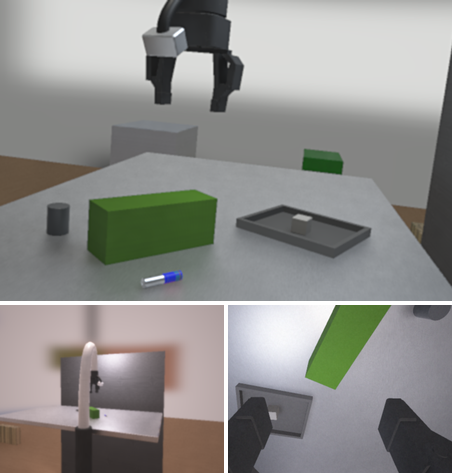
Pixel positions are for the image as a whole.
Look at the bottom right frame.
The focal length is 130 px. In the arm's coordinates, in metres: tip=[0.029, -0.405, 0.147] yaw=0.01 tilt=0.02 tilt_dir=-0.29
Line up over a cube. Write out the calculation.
Cube: pixel (273, 411)
Going straight down, the gripper lands at: (323, 349)
Gap right in the image: about -0.108 m
Gap up in the image: about -0.153 m
Image right, in the arm's axes = (cos(yaw), sin(yaw)) = (cos(0.01), sin(0.01)) = (1.000, 0.010)
Image up, in the arm's axes = (-sin(yaw), cos(yaw)) = (-0.010, 1.000)
Move = gap right * image right + gap up * image up = -0.108 * (1.000, 0.010) + (-0.153) * (-0.010, 1.000) = (-0.106, -0.154) m
Target = tip + move = (0.029, -0.405) + (-0.106, -0.154) = (-0.077, -0.559) m
Length of the move = sqrt((-0.106)^2 + (-0.154)^2) = 0.187 m
Lined up already (within 0.02 m)? 0.187 >= 0.02, so no
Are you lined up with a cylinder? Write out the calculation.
Cylinder: pixel (432, 308)
Going straight down, the gripper lands at: (323, 349)
Gap right in the image: about 0.145 m
Gap up in the image: about 0.048 m
Image right, in the arm's axes = (cos(yaw), sin(yaw)) = (cos(0.01), sin(0.01)) = (1.000, 0.010)
Image up, in the arm's axes = (-sin(yaw), cos(yaw)) = (-0.010, 1.000)
Move = gap right * image right + gap up * image up = 0.145 * (1.000, 0.010) + 0.048 * (-0.010, 1.000) = (0.145, 0.049) m
Target = tip + move = (0.029, -0.405) + (0.145, 0.049) = (0.174, -0.356) m
Length of the move = sqrt(0.145^2 + 0.049^2) = 0.153 m
Lined up (within 0.02 m)? 0.153 >= 0.02, so no
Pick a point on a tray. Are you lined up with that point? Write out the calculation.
Tray: pixel (287, 408)
Going straight down, the gripper lands at: (323, 349)
Gap right in the image: about -0.084 m
Gap up in the image: about -0.164 m
Image right, in the arm's axes = (cos(yaw), sin(yaw)) = (cos(0.01), sin(0.01)) = (1.000, 0.010)
Image up, in the arm's axes = (-sin(yaw), cos(yaw)) = (-0.010, 1.000)
Move = gap right * image right + gap up * image up = -0.084 * (1.000, 0.010) + (-0.164) * (-0.010, 1.000) = (-0.082, -0.165) m
Target = tip + move = (0.029, -0.405) + (-0.082, -0.165) = (-0.053, -0.570) m
Length of the move = sqrt((-0.082)^2 + (-0.165)^2) = 0.184 m
Lined up (within 0.02 m)? 0.184 >= 0.02, so no
